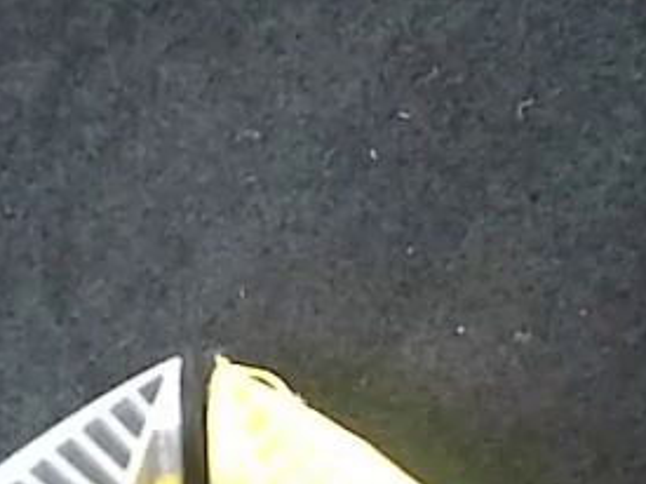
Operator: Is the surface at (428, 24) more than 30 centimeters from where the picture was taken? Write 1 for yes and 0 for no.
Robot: 0
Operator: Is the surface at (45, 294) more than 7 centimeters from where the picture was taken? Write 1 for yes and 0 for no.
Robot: 1
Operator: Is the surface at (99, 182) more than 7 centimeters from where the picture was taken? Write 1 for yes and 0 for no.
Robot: 1
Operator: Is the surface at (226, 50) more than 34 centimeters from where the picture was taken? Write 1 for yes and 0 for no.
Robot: 0
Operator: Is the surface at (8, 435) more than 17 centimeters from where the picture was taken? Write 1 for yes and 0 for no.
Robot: 0
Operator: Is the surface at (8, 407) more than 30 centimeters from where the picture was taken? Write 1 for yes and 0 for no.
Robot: 0
